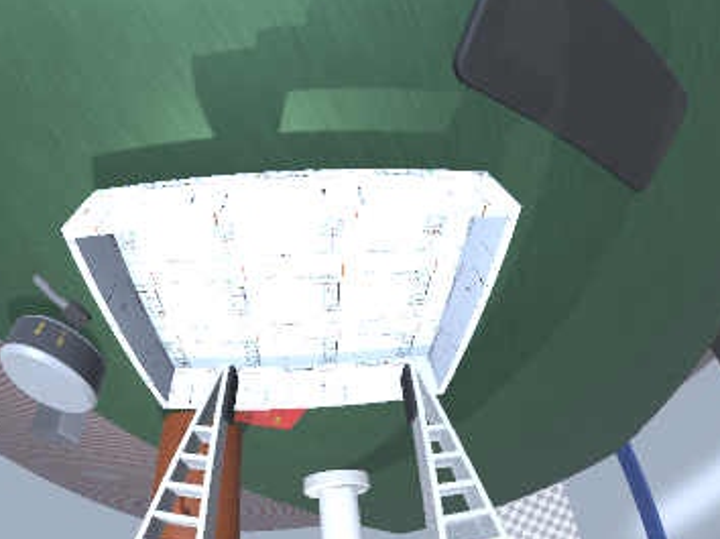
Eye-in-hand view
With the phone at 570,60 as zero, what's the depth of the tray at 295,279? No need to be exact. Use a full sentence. How much farther the tray at 295,279 is than the phone at 570,60 from the camera: 62 millimeters.
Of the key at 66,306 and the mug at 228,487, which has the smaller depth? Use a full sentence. Of the key at 66,306 and the mug at 228,487, the shallower in depth is the key.
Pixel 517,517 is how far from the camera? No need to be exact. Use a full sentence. The camera is separated from pixel 517,517 by 1073 millimeters.
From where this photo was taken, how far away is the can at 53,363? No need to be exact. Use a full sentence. The z-distance from the camera to the can at 53,363 is 153 millimeters.
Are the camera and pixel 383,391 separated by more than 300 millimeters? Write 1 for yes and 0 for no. 0
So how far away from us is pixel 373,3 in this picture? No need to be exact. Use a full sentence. The distance between the lens and pixel 373,3 is 104 millimeters.
